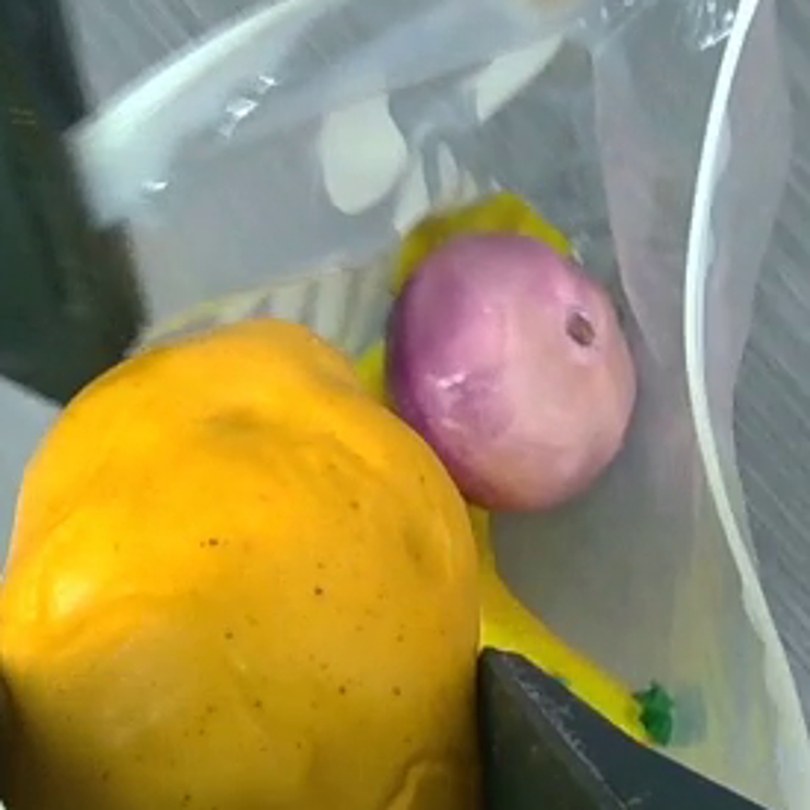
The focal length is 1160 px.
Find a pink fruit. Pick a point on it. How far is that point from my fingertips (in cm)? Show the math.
Where the fingertips would meet: pixel (242, 674), depth: about 14.9 cm
Pink fruit: pixel (505, 346), depth: about 29.4 cm
Ahead = object depth - fingertip depth = 29.4 - 14.9 = 14.5 cm
Right of the fingertips: about 6.4 cm
Down from the fingertips: about -6.6 cm
Total distance = sqrt(ahead^2 + right^2 + down^2) = sqrt(14.5^2 + 6.4^2 + (-6.6)^2) = 17.2 cm
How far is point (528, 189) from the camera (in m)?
0.39
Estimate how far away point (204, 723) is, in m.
0.12
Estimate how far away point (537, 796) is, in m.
0.12
